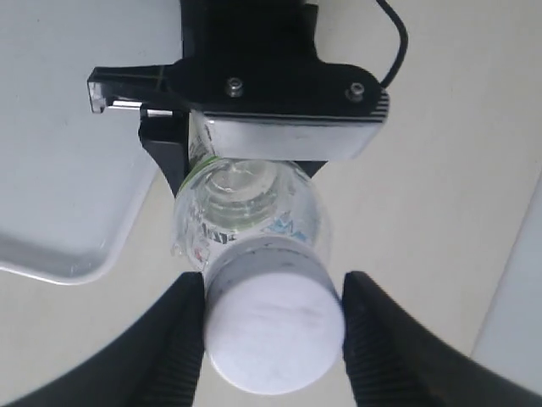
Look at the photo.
nearest to cam (the surface at [163, 53]|the surface at [262, 347]): the surface at [262, 347]
the surface at [366, 281] z distance from camera: 0.108 m
the surface at [313, 112] camera depth: 0.150 m
measured depth of the surface at [356, 119]: 0.153 m
relative depth the surface at [351, 131] wrt the surface at [216, 287]: 0.045 m
true distance the surface at [351, 131] to the surface at [163, 53]: 0.211 m
